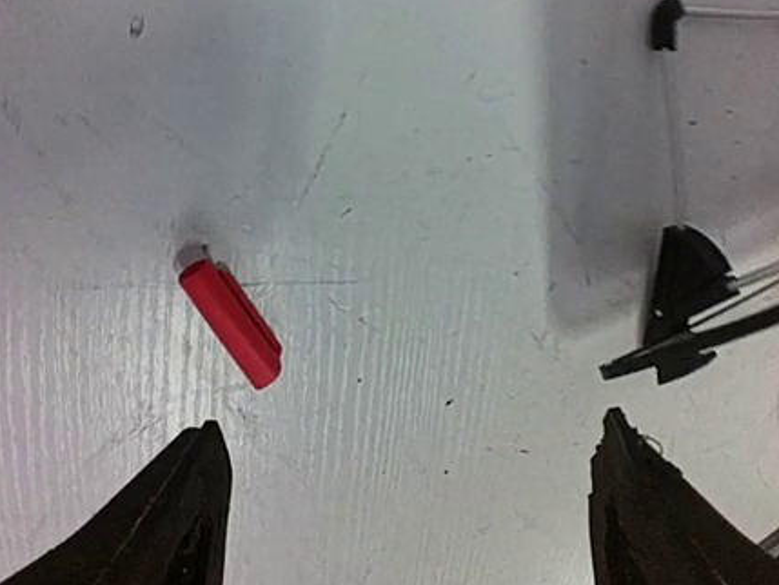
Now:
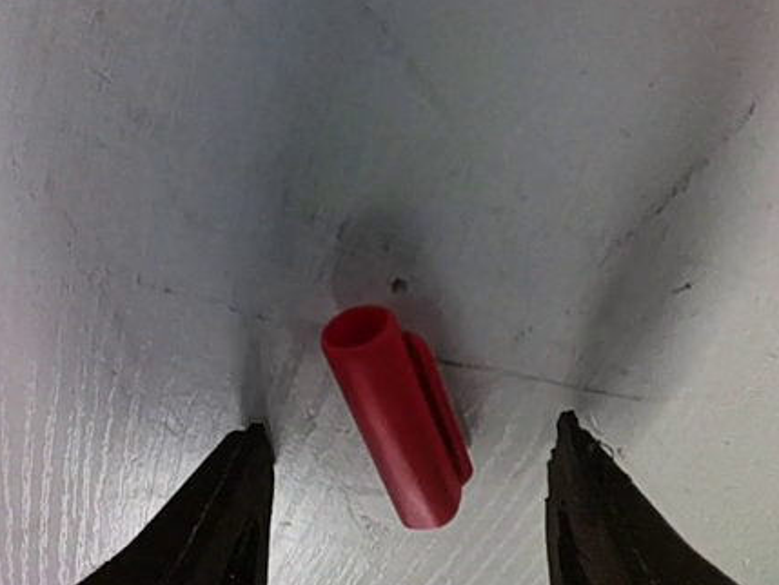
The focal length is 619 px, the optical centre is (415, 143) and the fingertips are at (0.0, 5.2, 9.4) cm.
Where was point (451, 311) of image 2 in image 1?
[234, 254]
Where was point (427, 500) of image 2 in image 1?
[263, 369]
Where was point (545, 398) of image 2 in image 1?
[302, 293]
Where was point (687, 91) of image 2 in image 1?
[307, 117]
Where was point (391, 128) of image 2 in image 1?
[181, 172]
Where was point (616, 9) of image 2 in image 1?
[263, 90]
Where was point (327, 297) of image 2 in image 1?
[175, 263]
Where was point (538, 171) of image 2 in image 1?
[250, 173]
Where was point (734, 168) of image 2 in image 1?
[346, 144]
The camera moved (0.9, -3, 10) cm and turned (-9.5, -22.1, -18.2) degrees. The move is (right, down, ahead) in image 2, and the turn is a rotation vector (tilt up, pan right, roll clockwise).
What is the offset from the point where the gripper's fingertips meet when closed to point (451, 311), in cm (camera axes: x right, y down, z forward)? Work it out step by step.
In image 1: (234, 254)
Lens distortion: small
Without the rotation = (234, 254) rotated by (9.5, 22.1, 18.2) degrees = (467, 126)
Disparity in y = 126 - 311 = -185 px
Pixels from centre = 126 - 143 = -17 px
Depth = (focal length * move down - pixels from centre * move ahead) / disparity = (619 * (-3) - (-17) * 10) / (-185) = (-1857 - (-170)) / (-185) = -1687 / (-185) = 9.1 cm
Right of the camera = (x - centre x) * depth / focal length = (451 - 415) * 9.1 / 619 = 0.5 cm
Down from the camera = (y - centre y) * depth / focal length = (311 - 143) * 9.1 / 619 = 2.5 cm
Offset = (right, down, depth) - fingertips = (0.5, 2.5, 9.1) - (0.0, 5.2, 9.4) = (0.5, -2.7, -0.3) cm
If I closed now, would that point be between the fingertips? no
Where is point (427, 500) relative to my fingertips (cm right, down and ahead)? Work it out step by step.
In image 1: (263, 369)
Lens distortion: too large to triangulate
Depth ≈ 8.9 cm
Right of the camera ≈ 0.2 cm
Down from the camera ≈ 5.8 cm
Offset = (right, down, depth) - fingertips = (0.2, 5.8, 8.9) - (0.0, 5.2, 9.4) = (0.2, 0.6, -0.5) cm
If I closed now, would that point be between the fingertips? yes
